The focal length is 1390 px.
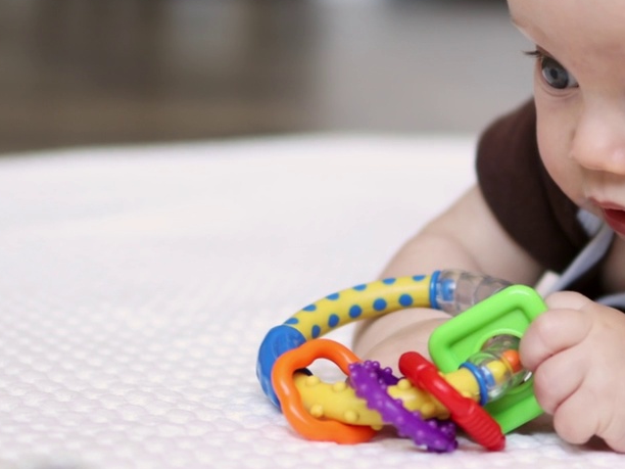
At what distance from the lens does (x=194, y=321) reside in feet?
2.67

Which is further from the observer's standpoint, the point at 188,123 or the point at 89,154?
the point at 188,123

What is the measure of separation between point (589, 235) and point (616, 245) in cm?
2

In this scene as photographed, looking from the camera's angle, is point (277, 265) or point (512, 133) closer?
point (512, 133)

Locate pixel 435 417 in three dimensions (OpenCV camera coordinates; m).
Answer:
(0.05, 0.08, 0.61)

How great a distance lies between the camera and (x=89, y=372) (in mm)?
702

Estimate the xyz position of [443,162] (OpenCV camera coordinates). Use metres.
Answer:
(0.13, -0.07, 1.38)

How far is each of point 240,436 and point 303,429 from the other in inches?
1.1

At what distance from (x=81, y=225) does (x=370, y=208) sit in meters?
0.25

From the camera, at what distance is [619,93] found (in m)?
0.59

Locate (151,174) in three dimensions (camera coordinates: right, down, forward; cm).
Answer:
(-15, -6, 128)

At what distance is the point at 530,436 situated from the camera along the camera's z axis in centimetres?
62

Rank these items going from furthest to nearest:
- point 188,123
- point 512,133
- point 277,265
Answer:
1. point 188,123
2. point 277,265
3. point 512,133

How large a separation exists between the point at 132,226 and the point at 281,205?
146 millimetres

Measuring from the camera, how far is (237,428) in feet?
2.03

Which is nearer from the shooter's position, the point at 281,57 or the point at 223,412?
the point at 223,412

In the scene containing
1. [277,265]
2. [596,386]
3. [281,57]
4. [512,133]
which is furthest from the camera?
[281,57]

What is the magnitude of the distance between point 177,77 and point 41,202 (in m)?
0.99

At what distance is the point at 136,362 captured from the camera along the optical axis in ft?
2.39

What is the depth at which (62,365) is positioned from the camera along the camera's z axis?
0.71m

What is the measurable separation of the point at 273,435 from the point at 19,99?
4.26ft

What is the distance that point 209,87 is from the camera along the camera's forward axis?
203cm

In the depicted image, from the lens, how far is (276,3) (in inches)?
132
